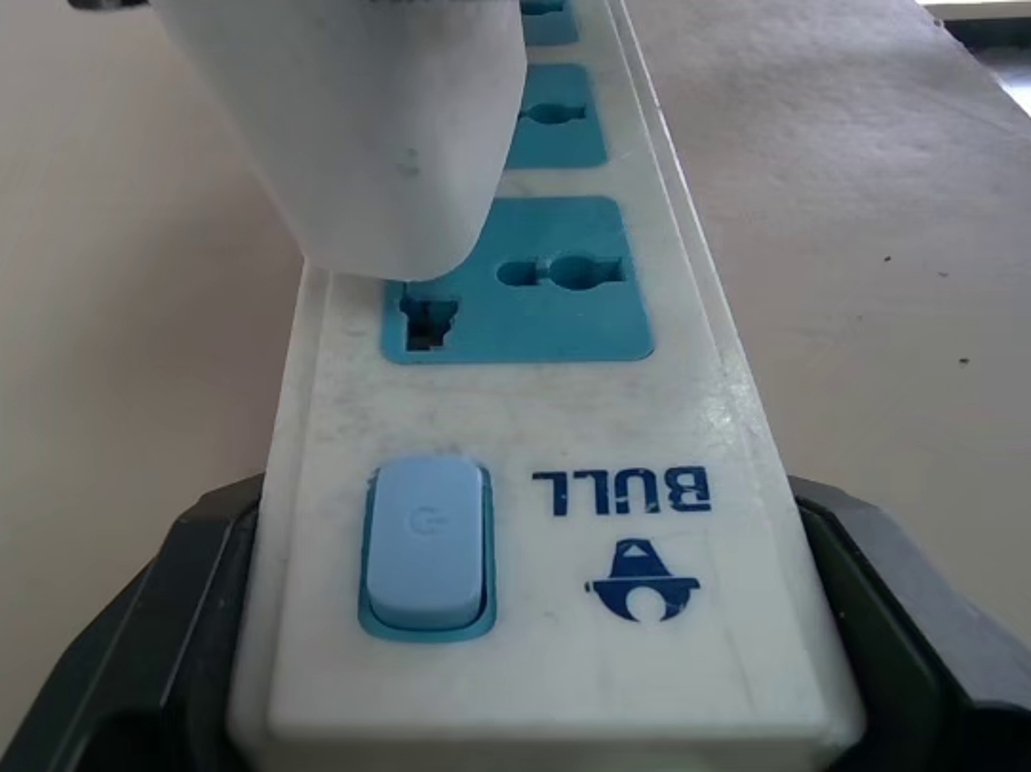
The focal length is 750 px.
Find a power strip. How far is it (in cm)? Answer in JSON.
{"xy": [702, 693], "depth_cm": 6.4}
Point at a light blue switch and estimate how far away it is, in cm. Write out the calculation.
Location: (427, 521)
Edges: (368, 542), (486, 542)
Size in the image = 486 − 368 = 118 px
Physical size ≈ 1.1 cm
Distance from the camera = focal length × physical size ÷ size in the image = 750 × 1.1 ÷ 118 = 7.0 cm
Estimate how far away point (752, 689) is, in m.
0.064
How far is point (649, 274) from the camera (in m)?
0.096
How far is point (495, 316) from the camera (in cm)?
9.2
